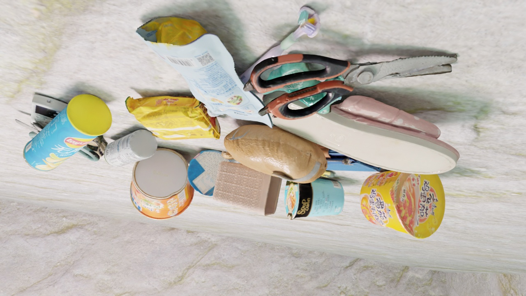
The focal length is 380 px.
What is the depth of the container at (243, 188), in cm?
73.8
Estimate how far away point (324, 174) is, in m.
0.827
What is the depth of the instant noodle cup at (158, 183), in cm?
85.4
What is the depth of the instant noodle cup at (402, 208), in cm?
74.2
